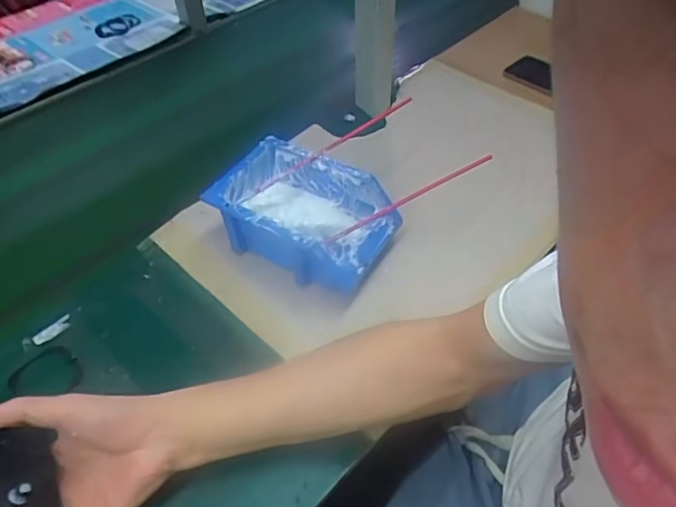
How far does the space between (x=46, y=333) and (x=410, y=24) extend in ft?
2.790

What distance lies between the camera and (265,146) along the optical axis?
1.926ft

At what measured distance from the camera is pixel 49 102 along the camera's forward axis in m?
0.808

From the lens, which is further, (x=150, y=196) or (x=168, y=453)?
(x=150, y=196)

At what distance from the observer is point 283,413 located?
402mm

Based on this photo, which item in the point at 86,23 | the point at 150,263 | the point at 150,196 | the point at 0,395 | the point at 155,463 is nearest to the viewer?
the point at 155,463

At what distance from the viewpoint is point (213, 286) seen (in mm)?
549

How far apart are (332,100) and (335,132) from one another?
0.963ft

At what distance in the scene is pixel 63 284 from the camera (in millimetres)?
565

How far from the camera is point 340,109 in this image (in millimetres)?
1034

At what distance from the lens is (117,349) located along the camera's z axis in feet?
1.674

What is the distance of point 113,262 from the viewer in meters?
0.585

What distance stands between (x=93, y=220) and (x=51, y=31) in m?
0.504

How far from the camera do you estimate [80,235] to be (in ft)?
2.321

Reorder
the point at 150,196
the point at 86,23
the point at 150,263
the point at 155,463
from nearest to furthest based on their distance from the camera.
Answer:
the point at 155,463
the point at 150,263
the point at 150,196
the point at 86,23

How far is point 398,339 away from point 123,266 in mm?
338

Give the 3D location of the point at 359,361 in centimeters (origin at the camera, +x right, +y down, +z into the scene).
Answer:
(1.7, 8.5, 40.5)

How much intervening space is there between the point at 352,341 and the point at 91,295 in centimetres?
30.5

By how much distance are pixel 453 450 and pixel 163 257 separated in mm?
419

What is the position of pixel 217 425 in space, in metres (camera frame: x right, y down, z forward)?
(-0.093, 0.132, 0.395)

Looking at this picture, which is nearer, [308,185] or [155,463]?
[155,463]

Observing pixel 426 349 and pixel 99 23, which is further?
pixel 99 23

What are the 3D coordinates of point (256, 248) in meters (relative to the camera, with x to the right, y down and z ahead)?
(-0.089, -0.005, 0.564)
